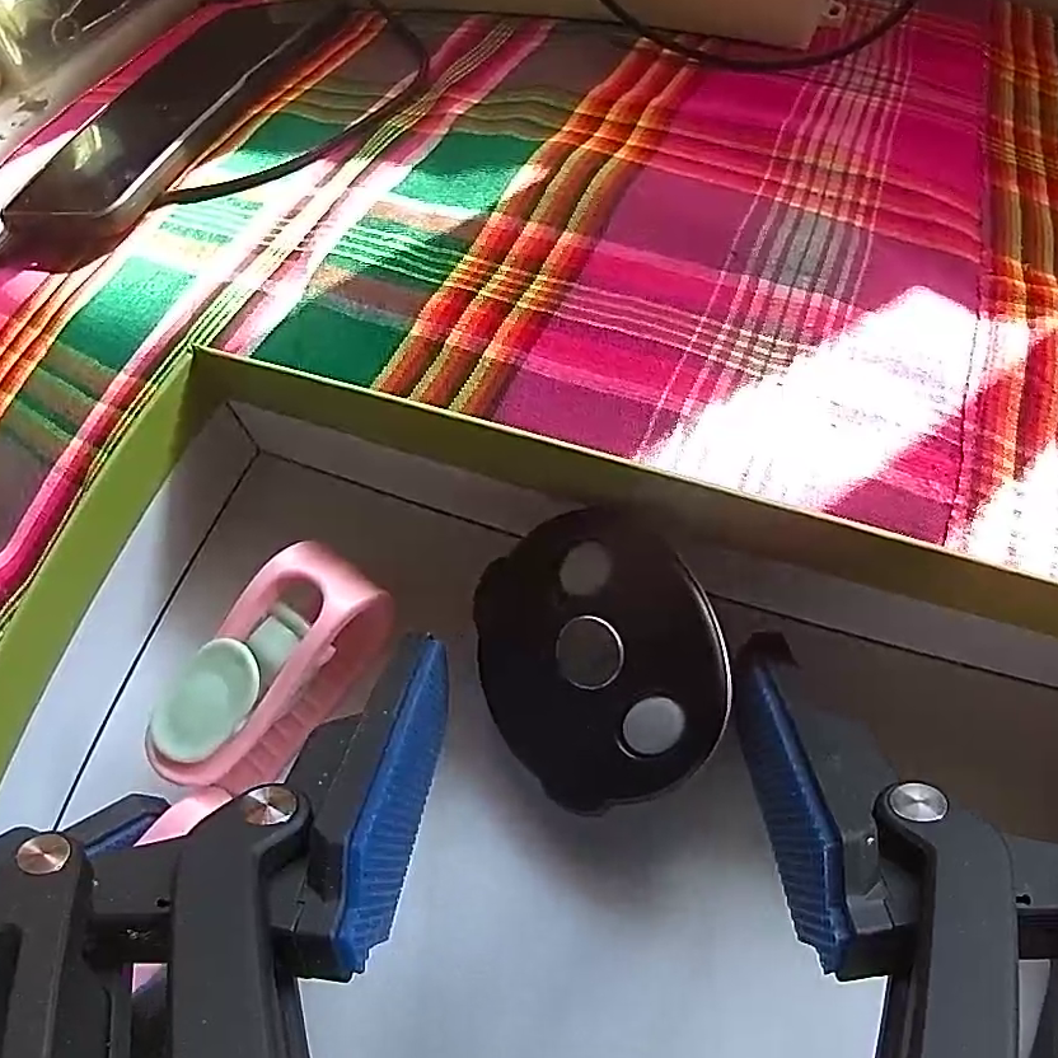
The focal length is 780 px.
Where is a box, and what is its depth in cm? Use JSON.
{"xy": [585, 1002], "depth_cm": 10.1}
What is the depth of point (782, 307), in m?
0.174
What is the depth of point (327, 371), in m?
0.172
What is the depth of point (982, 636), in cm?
11.3
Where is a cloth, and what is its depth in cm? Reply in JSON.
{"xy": [995, 284], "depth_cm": 17.6}
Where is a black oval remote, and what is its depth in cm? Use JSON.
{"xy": [599, 640], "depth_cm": 10.8}
